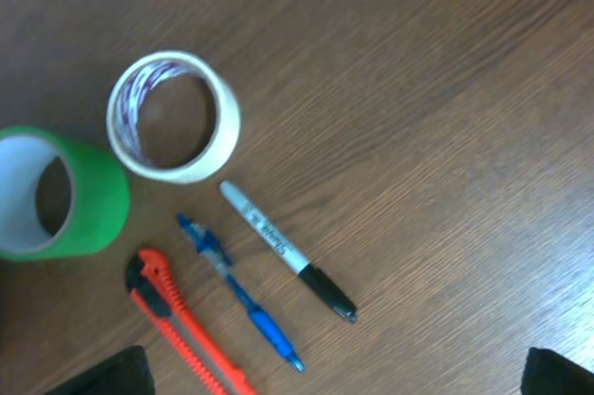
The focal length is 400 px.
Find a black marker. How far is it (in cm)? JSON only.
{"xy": [317, 282], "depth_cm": 28.0}
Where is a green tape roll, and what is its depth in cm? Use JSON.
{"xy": [14, 156], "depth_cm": 28.2}
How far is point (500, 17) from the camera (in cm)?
27.6
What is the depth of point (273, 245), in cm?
28.4
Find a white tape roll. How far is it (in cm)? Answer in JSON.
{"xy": [164, 66], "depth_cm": 29.0}
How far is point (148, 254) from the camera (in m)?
0.296
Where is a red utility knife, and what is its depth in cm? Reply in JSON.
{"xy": [153, 291], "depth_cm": 29.3}
